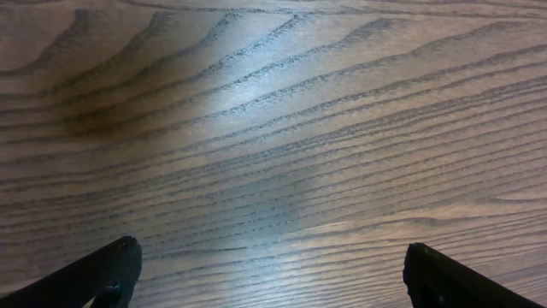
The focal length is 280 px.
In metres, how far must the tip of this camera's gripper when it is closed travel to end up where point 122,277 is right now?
0.047

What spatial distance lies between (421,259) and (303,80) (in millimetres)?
99

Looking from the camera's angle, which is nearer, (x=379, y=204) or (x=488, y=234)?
(x=379, y=204)

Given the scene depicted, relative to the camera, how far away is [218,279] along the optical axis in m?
0.163

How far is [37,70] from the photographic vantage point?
116mm

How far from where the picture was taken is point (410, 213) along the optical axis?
0.188 metres

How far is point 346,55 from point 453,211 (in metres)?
0.140

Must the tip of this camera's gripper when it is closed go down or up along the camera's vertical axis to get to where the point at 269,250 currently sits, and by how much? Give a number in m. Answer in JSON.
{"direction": "down", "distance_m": 0.024}

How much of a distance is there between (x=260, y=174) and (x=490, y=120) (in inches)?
6.33

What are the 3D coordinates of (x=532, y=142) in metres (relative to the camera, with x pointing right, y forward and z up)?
(0.189, 0.201, 0.009)

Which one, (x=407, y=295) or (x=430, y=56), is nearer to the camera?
(x=430, y=56)

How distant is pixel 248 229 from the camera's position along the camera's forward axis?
6.29 inches

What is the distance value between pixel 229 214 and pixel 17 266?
10.3 cm

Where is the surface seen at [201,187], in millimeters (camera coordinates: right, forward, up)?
(-39, 147, -18)

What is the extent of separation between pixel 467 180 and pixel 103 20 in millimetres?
235

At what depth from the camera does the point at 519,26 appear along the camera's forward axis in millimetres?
173

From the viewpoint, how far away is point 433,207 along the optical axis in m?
0.192

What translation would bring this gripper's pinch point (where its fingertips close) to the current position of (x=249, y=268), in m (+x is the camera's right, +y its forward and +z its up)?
(-0.014, 0.071, -0.034)

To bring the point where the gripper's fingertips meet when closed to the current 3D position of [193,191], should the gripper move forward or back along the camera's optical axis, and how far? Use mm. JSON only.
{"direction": "forward", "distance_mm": 51}

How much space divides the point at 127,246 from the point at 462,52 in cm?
20.2

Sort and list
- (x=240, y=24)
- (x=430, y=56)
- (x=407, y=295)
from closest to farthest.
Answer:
(x=240, y=24)
(x=430, y=56)
(x=407, y=295)

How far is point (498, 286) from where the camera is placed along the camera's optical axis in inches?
2.53

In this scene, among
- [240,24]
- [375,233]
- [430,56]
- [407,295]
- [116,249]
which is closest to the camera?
[116,249]

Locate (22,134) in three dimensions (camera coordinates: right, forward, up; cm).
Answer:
(-11.0, 12.0, 0.9)

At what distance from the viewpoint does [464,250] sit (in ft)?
0.694

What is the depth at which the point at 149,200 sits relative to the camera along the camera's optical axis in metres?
0.142

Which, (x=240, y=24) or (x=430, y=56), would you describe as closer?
(x=240, y=24)
